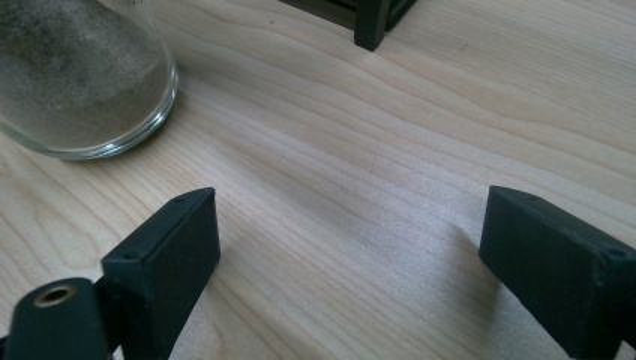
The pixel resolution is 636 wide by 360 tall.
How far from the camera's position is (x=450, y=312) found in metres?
0.092

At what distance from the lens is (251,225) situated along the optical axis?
0.105 meters

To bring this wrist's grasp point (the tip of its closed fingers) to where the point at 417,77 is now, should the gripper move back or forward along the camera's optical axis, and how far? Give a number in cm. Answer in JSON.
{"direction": "forward", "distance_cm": 2.3}

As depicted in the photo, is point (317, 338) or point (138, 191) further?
point (138, 191)

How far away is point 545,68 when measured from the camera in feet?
0.451

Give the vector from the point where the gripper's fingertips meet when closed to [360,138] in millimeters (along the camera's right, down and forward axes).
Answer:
(7, -22, 8)

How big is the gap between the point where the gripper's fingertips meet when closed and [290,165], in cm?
2.2

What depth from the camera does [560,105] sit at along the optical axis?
12.7 centimetres

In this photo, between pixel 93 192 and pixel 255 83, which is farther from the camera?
pixel 255 83

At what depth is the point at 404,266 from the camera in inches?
3.87

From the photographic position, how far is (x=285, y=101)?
13.0cm

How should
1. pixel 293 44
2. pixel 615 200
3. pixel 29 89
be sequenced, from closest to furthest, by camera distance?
1. pixel 29 89
2. pixel 615 200
3. pixel 293 44

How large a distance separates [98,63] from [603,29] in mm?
204

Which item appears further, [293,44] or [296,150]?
[293,44]

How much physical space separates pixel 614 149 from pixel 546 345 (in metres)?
0.077

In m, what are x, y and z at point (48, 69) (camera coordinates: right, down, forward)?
(-0.069, -0.028, 0.083)

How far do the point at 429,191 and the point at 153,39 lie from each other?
10.5 centimetres

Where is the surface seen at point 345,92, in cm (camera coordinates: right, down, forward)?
(1.1, -3.5, 13.2)

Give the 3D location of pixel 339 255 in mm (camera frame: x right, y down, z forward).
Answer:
(7, 23, 100)

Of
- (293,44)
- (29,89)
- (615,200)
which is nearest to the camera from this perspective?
(29,89)

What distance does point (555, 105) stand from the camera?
12.7 centimetres

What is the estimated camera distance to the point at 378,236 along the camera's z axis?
103 millimetres

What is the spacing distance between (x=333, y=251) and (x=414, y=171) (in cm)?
4.0

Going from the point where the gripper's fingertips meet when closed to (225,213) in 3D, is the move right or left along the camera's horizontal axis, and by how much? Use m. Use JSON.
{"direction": "left", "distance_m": 0.039}

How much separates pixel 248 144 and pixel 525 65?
0.122 m

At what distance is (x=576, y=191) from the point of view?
0.109 meters
